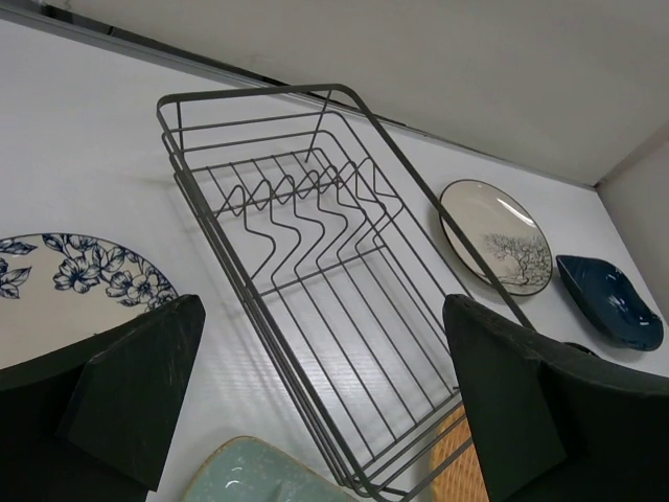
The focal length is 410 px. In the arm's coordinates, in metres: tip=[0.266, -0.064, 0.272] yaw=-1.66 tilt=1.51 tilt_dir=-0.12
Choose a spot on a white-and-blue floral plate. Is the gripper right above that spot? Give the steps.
White-and-blue floral plate: pixel (73, 277)
Going straight down, the gripper lands at: (214, 440)
Offset right in the picture ≈ -0.147 m
Offset up in the picture ≈ 0.124 m
Picture right, in the arm's axes = (cos(yaw), sin(yaw)) = (cos(-1.66), sin(-1.66)) = (-0.089, -0.996)
Picture up, in the arm's axes = (-sin(yaw), cos(yaw)) = (0.996, -0.089)
Move = offset right × picture right + offset up × picture up = -0.147 × (-0.089, -0.996) + 0.124 × (0.996, -0.089) = (0.137, 0.135) m
New position = tip + move = (0.266, -0.064) + (0.137, 0.135) = (0.403, 0.071) m
Length of the move = √(0.137² + 0.135²) = 0.192 m
Lined up (within 0.02 m)? 0.192 ≥ 0.02, so no
